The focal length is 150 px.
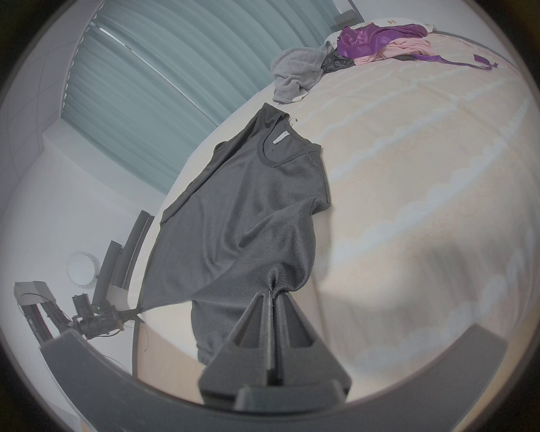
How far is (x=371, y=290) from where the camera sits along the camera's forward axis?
2.93 inches

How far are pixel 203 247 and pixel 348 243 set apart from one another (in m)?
0.200

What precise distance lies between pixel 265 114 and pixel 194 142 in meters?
1.689

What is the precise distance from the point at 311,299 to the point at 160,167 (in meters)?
2.498

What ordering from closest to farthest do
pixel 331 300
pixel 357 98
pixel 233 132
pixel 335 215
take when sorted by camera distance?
pixel 331 300
pixel 335 215
pixel 357 98
pixel 233 132

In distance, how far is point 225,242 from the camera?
0.178 m

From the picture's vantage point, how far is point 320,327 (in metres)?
0.081

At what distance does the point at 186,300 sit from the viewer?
0.607ft

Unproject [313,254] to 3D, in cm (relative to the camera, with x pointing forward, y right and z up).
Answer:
(10.5, 3.3, -2.9)

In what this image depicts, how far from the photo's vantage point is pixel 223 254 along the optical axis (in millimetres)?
172

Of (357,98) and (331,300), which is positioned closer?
(331,300)

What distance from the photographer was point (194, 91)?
1.091 m

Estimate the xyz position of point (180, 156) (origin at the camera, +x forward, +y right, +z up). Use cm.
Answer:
(168.3, -119.8, 79.7)

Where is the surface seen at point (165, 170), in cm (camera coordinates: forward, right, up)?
(184.6, -155.5, 68.0)

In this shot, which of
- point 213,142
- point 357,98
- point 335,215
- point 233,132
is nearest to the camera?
point 335,215

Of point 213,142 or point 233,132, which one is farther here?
point 213,142

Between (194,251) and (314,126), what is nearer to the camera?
(314,126)

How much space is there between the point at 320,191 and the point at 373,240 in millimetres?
66

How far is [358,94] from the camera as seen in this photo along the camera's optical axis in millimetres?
174

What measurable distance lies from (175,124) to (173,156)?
1.557 ft

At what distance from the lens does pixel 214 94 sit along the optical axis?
1145 mm

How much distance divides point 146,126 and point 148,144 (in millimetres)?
256

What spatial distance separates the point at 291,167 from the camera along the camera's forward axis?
0.177m
